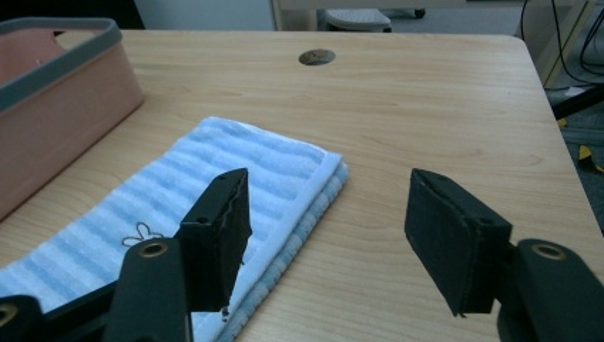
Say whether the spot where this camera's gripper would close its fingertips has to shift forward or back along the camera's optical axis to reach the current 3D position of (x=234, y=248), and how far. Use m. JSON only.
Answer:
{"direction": "back", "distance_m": 0.030}

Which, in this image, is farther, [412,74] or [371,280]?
[412,74]

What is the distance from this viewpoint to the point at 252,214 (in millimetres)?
217

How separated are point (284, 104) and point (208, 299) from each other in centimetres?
28.2

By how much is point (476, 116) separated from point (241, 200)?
273mm

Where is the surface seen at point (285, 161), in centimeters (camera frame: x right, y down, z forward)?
(-1.2, -0.7, 24.3)

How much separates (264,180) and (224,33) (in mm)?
381

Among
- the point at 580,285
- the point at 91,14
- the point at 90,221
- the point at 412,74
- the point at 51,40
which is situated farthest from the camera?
the point at 91,14

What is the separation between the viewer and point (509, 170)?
236 mm

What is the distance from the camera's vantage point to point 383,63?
1.242 feet

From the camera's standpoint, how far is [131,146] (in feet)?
1.029

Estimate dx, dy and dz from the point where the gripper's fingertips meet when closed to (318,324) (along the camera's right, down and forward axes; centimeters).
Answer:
(0.1, 7.9, 5.9)

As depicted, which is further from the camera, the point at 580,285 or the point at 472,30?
the point at 472,30

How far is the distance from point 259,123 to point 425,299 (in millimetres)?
218

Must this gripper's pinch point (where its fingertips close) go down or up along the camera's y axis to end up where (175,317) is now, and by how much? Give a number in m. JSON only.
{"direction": "down", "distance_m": 0.017}

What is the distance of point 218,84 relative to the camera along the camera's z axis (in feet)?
1.269

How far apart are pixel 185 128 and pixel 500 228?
0.312 metres

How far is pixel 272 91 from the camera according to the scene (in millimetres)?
358

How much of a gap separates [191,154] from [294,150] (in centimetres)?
8.9

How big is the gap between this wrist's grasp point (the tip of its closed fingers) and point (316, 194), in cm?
10.3

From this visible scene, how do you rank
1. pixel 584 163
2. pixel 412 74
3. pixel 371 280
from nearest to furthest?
pixel 371 280, pixel 412 74, pixel 584 163

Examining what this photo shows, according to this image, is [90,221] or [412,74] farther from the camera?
[412,74]

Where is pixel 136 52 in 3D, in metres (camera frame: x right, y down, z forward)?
(-0.270, -0.194, 0.502)

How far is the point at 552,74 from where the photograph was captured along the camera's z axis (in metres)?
1.232

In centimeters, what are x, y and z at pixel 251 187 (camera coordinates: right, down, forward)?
(-3.8, 1.3, 23.5)

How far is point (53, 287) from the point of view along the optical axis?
0.619ft

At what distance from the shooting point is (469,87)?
32.1cm
